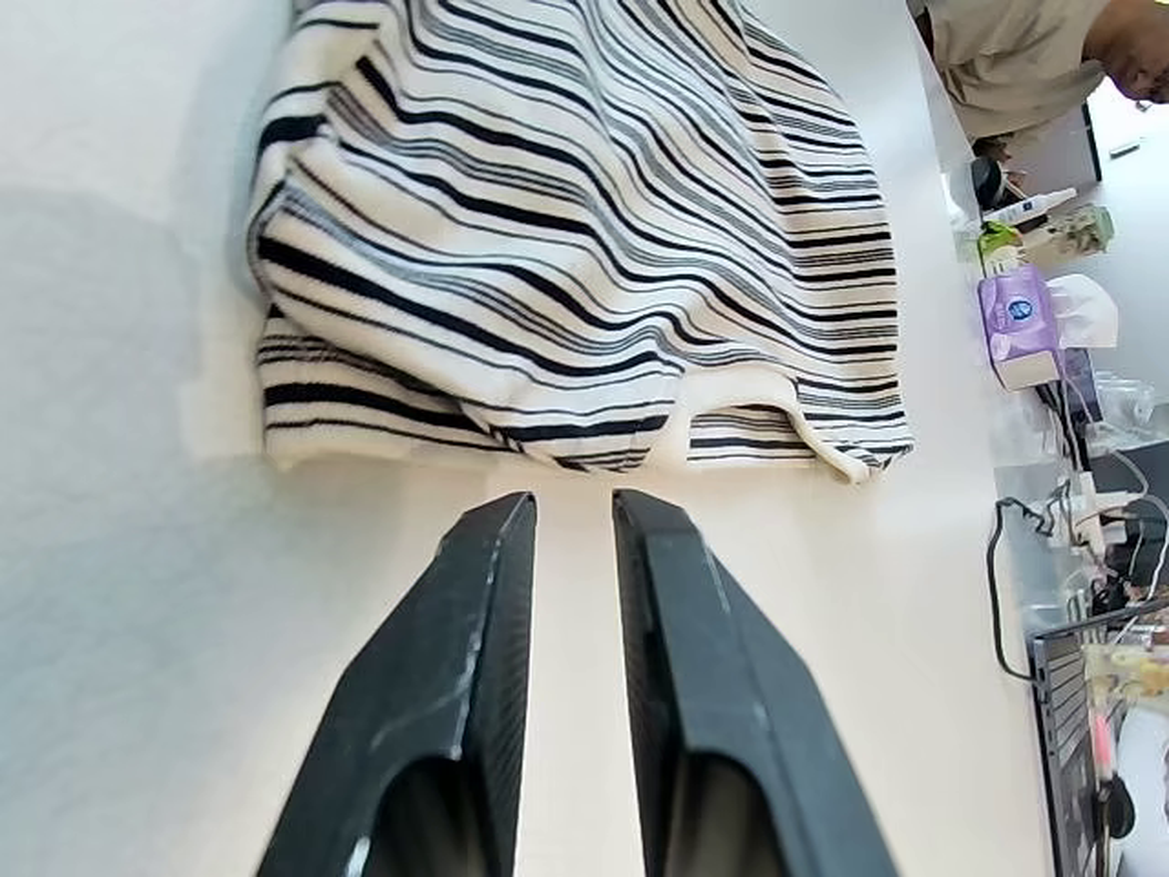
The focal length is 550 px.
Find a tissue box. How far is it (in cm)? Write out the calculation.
Pixel: (1020, 327)
Opposite edges: (1007, 273), (1033, 385)
Size in the image = sqrt((1033 - 1007)^2 + (385 - 273)^2) = 115 px
True size: about 14.2 cm
Distance from the camera = focal length * true size / size in the image = 550 * 14.2 / 115 = 67.9 cm
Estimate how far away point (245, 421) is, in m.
0.101
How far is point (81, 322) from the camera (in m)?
0.089
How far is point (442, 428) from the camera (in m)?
0.121
